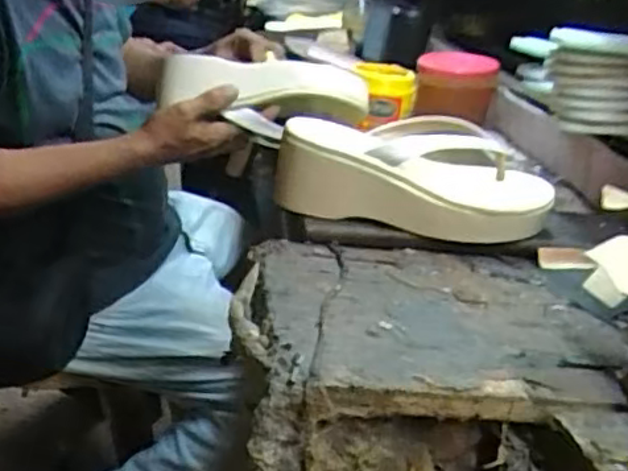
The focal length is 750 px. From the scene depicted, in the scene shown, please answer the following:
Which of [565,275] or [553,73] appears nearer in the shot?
[565,275]

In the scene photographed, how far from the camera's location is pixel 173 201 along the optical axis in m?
1.185

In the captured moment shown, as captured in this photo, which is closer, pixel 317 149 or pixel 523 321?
pixel 523 321

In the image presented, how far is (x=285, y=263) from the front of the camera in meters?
0.624

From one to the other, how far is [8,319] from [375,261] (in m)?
0.525

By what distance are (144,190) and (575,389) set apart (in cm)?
65.1

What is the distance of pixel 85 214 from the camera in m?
0.941

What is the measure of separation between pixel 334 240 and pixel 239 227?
60.6 centimetres

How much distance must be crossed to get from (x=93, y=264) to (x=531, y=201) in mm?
555

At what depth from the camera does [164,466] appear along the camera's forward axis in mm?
1002

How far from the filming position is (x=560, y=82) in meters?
0.761

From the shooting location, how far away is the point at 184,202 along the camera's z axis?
46.89 inches

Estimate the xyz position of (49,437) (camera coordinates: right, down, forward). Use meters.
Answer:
(-0.505, 0.386, 1.405)

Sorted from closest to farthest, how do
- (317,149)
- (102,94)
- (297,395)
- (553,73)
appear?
(297,395) → (317,149) → (553,73) → (102,94)

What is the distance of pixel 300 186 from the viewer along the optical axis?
2.204ft

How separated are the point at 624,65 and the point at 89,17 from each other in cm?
61.8

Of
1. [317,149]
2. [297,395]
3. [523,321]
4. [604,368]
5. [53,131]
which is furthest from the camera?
[53,131]

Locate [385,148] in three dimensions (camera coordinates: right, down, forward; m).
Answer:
(0.063, -0.077, 0.658)

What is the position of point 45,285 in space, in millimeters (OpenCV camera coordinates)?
(-344, 64, 943)

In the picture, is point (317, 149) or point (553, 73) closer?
point (317, 149)

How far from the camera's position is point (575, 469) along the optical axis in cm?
44.4

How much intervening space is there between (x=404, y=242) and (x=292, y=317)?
7.24 inches

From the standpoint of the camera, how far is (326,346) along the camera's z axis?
49.3cm
